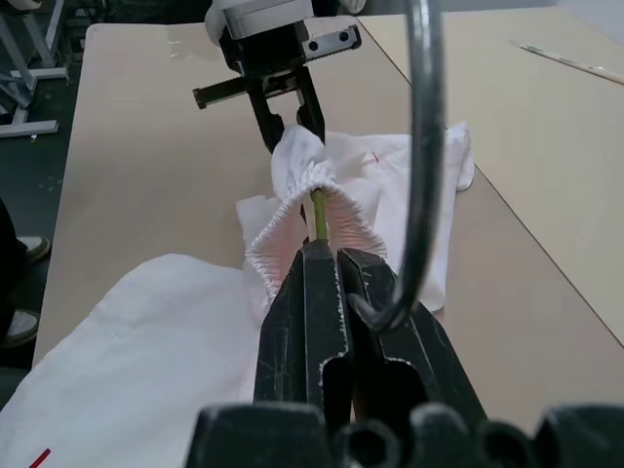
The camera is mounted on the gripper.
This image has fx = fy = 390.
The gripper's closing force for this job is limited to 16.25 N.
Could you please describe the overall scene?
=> Black gripper jaws reach in from the bottom of the view toward some gathered cloth on a beige tabletop, with a curved metal hook in front of them. A second robotic gripper at the top is also at the cloth. Part of someone's footwear can be seen on the dark floor at the left.
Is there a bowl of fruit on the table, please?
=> No, there isn't.
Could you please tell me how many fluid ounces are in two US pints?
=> Two US pints equal 32 US fluid ounces.
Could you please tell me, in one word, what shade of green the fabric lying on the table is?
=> White
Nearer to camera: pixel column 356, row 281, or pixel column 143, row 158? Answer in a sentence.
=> Of pixel column 356, row 281 and pixel column 143, row 158, the shallower in depth is pixel column 356, row 281.
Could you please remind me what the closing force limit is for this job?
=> The closing force limit is 16.25 N.
